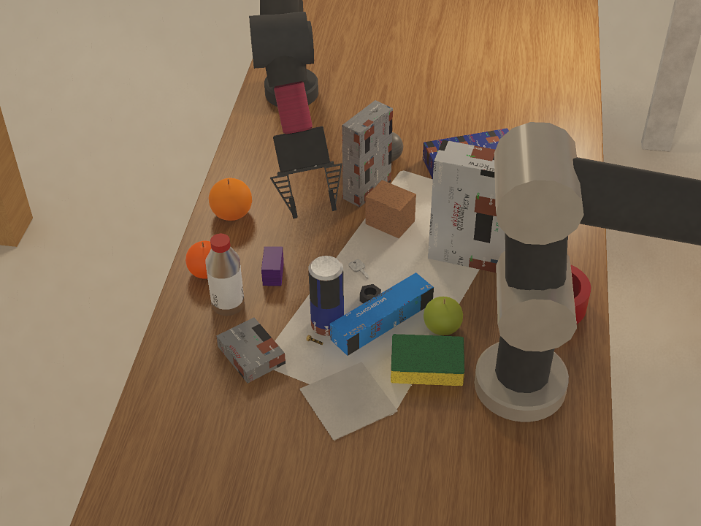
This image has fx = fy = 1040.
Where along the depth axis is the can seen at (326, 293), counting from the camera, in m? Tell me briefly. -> The can seen at (326, 293) sits 1.58 m from the camera.
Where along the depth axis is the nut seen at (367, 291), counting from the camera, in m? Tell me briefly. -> The nut seen at (367, 291) sits 1.72 m from the camera.
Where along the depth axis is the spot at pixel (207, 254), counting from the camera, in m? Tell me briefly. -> The spot at pixel (207, 254) sits 1.71 m from the camera.
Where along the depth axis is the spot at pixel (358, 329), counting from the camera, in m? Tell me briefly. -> The spot at pixel (358, 329) sits 1.61 m from the camera.
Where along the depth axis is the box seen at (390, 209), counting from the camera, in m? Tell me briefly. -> The box seen at (390, 209) sits 1.78 m from the camera.
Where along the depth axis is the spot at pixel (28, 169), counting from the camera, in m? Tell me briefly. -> The spot at pixel (28, 169) sits 3.37 m from the camera.
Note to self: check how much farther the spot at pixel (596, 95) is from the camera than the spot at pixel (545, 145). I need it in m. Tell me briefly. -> Depth-wise, the spot at pixel (596, 95) exceeds the spot at pixel (545, 145) by 0.85 m.
